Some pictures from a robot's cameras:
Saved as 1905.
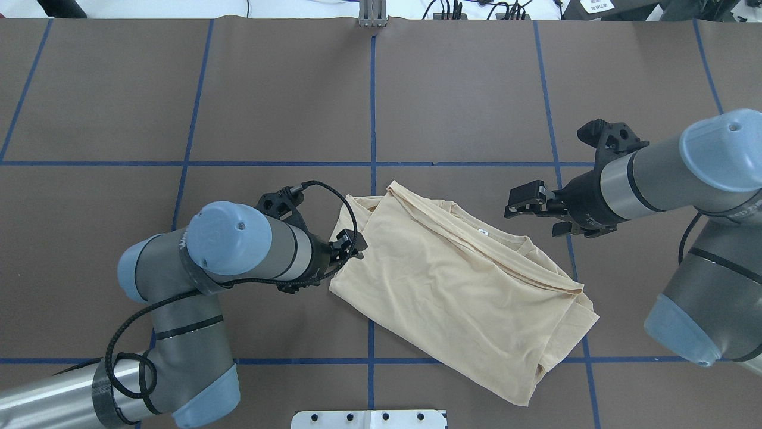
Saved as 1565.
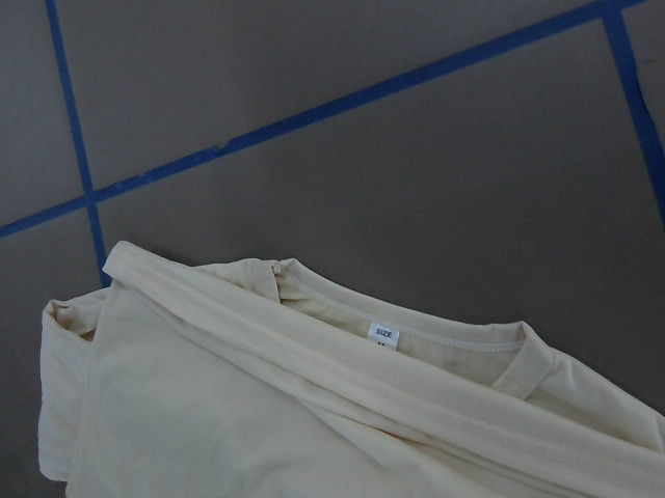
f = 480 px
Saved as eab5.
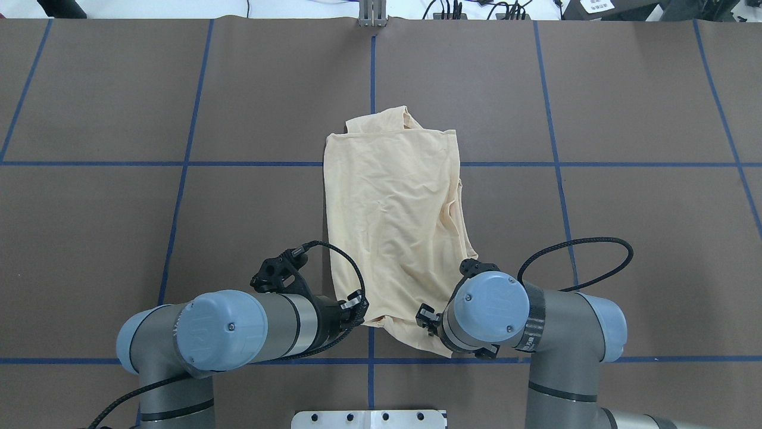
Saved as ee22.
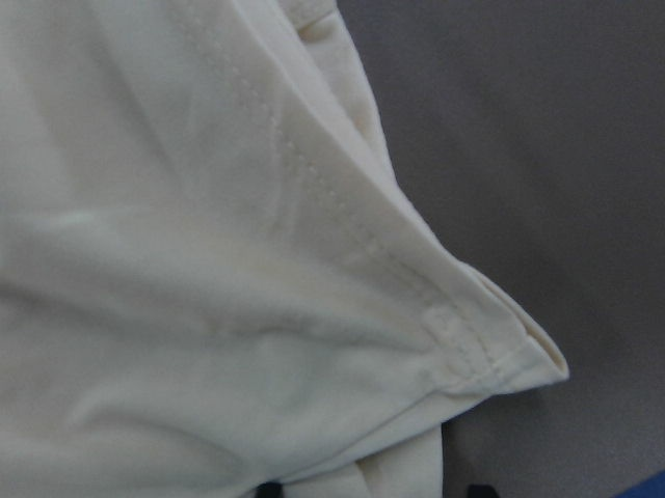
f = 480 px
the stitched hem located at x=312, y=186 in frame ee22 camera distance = 0.13 m.
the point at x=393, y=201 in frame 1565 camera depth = 0.31 m.
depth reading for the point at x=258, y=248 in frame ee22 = 0.14 m.
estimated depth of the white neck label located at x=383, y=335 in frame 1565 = 0.31 m.
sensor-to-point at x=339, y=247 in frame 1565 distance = 0.32 m.
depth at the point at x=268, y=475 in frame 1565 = 0.33 m.
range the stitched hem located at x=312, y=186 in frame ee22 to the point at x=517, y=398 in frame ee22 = 0.09 m.
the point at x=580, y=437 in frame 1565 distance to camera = 0.26 m.
